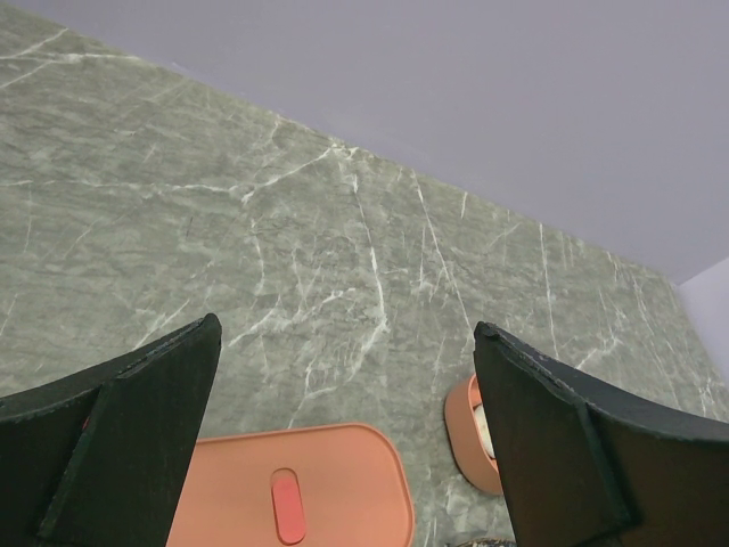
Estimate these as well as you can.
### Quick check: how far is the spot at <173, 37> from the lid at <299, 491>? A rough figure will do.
around 461 mm

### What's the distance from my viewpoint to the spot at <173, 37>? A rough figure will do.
around 468 mm

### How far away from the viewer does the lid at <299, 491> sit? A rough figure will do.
around 302 mm

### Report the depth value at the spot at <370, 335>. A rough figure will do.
around 416 mm

